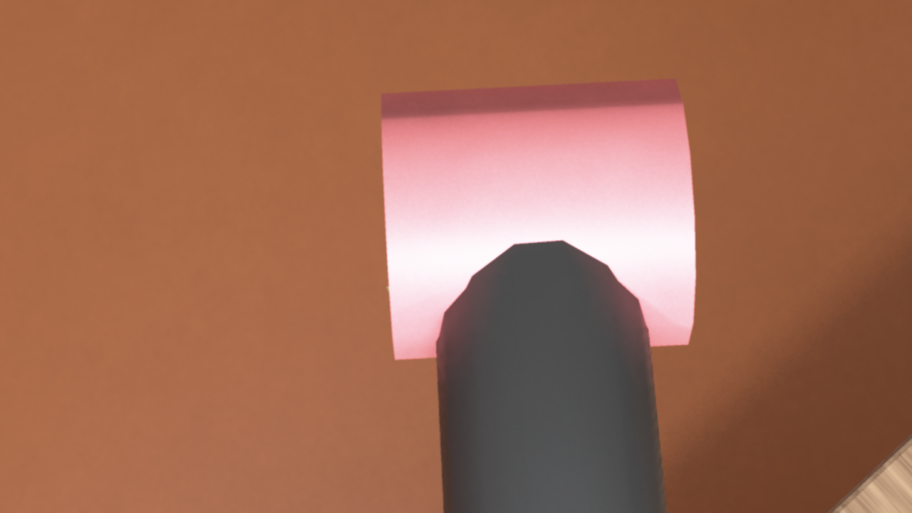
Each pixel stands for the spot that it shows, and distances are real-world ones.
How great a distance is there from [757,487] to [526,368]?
4.244 ft

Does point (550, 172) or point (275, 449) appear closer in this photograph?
point (550, 172)

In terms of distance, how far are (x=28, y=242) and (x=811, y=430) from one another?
0.661 meters

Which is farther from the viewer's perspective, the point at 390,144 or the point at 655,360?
the point at 655,360

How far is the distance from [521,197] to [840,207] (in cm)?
132.3

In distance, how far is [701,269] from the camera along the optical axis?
6.199 feet

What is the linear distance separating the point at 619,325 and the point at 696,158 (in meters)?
1.313

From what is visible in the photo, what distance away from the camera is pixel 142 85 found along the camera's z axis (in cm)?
191.8

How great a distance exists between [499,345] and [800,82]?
1358 mm

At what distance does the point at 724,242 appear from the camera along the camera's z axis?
6.212 ft

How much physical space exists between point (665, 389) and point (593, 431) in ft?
4.247

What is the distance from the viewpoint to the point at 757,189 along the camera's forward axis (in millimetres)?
1902

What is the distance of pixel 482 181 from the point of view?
0.612 metres

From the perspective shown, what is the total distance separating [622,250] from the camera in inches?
24.12

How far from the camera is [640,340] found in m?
0.613

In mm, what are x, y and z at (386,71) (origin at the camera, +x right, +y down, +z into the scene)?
(-58, -155, 1920)

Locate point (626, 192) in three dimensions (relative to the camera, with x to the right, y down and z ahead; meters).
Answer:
(0.046, -0.017, 0.611)

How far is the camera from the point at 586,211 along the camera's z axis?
611mm

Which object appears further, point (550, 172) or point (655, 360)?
point (655, 360)

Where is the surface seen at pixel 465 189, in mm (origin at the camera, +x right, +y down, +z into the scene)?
(3, -18, 612)

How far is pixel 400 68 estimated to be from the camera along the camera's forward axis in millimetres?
1921
